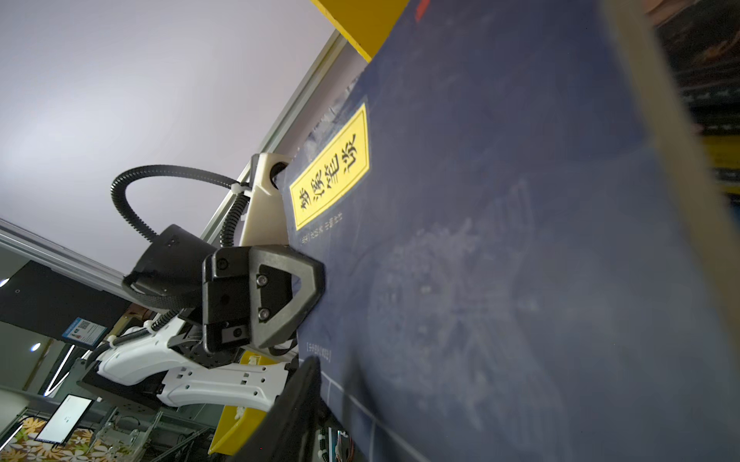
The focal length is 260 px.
### Where does the cover at (x=500, y=240) sit laterally compared with the fingertips?
A) 3 cm left
B) 3 cm right
B)

### in my own camera frame should I move up or down so I'm pointing straight at the cover at (x=500, y=240)
A) down
B) up
B)

